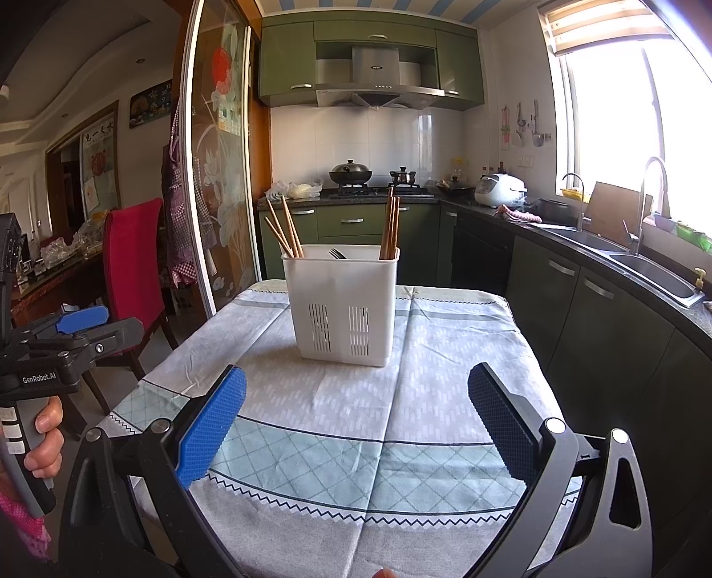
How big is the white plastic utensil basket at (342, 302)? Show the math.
True size: about 16.2 cm
Opposite edges: (332, 360), (341, 245)
Apparent size = sqrt((341 - 332)^2 + (360 - 245)^2) = 115 px
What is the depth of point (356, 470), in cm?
22.8
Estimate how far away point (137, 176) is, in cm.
191.9
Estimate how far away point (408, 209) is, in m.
1.792
